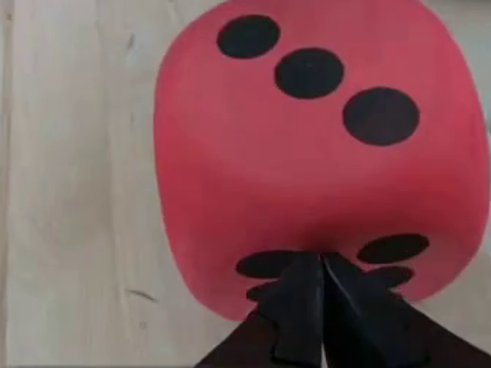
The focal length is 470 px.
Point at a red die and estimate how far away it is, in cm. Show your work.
Position in the image: (319, 123)
Endpoints: (157, 161), (483, 127)
Size in pixels = sqrt((483 - 157)^2 + (161 - 127)^2) = 328 px
Actual size: about 7.4 cm
Depth = focal length * actual size / size in pixels = 470 * 7.4 / 328 = 10.6 cm
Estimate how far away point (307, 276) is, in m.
0.09
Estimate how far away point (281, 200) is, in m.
0.10
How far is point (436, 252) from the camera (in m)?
0.12
